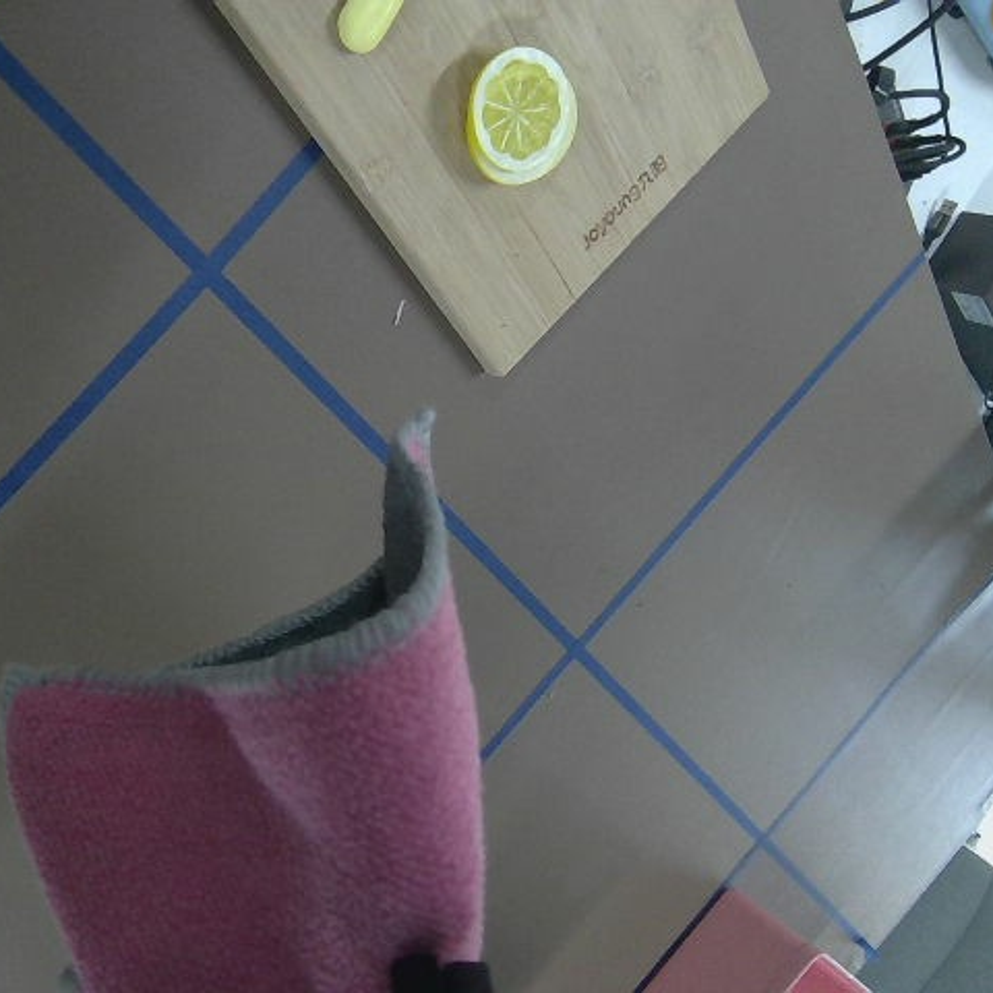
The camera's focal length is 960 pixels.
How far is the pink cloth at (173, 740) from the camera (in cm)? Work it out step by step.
Physical size ≈ 8.7 cm
Opposite edges: (9, 766), (473, 693)
Size in pixels = √((473 - 9)² + (766 - 693)²) = 470 px
Depth = focal length × physical size / size in pixels = 960 × 8.7 / 470 = 17.8 cm
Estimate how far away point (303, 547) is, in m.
0.550
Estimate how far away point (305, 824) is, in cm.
15.9
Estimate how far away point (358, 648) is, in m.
0.147
